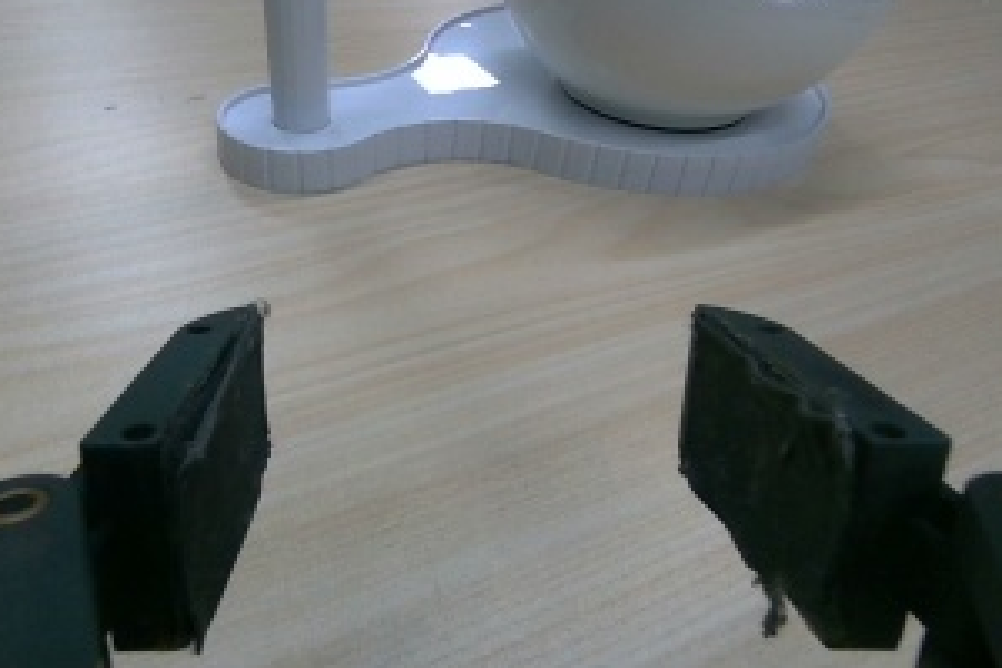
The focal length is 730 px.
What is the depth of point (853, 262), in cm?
22.8
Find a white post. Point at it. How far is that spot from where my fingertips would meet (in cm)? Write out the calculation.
Where the fingertips would meet: at (478, 352), depth ≈ 11.4 cm
White post: at (292, 81), depth ≈ 23.7 cm
Ahead = object depth - fingertip depth = 23.7 - 11.4 = 12.3 cm
Right of the fingertips ≈ -5.0 cm
Down from the fingertips ≈ -8.0 cm
Straight-line distance = sqrt(ahead^2 + right^2 + down^2) = sqrt(12.3^2 + (-5.0)^2 + (-8.0)^2) = 15.5 cm
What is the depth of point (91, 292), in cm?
19.2
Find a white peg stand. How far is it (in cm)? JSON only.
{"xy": [472, 105], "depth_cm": 26.7}
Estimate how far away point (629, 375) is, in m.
0.182
